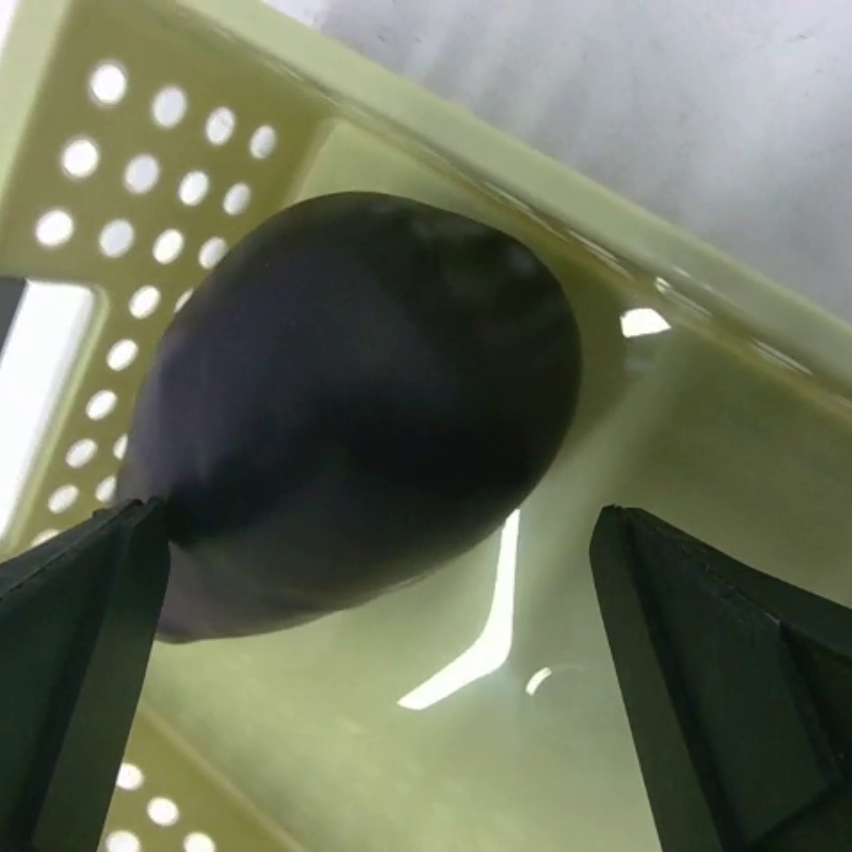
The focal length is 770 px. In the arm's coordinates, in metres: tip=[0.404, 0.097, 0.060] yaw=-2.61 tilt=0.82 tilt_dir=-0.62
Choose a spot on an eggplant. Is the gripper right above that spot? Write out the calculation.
Eggplant: at (357, 394)
Going straight down, the gripper lands at: (381, 519)
Offset right in the picture ≈ 0.005 m (measured parallel to the ground, though from here the point appears left of the landing spot)
Offset up in the picture ≈ 0.027 m
Picture right, in the arm's axes = (cos(yaw), sin(yaw)) = (cos(-2.61), sin(-2.61)) = (-0.862, -0.507)
Picture up, in the arm's axes = (-sin(yaw), cos(yaw)) = (0.507, -0.862)
Move = offset right × picture right + offset up × picture up = 0.005 × (-0.862, -0.507) + 0.027 × (0.507, -0.862) = (0.009, -0.026) m
Target = tip + move = (0.404, 0.097) + (0.009, -0.026) = (0.413, 0.071) m
Distance to move = √(0.009² + (-0.026)²) = 0.028 m
Lined up (within 0.02 m)? 0.028 ≥ 0.02, so no
